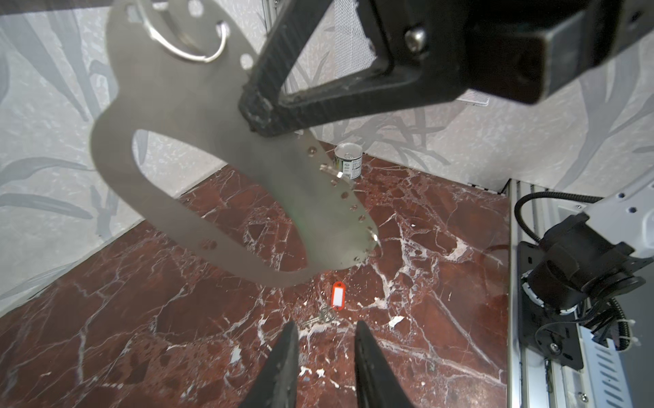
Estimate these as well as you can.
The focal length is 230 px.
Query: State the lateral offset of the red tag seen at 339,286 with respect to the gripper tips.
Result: 0.027 m right.
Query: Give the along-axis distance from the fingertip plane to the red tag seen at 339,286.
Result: 0.235 m.
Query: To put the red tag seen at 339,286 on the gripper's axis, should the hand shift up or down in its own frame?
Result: Down.
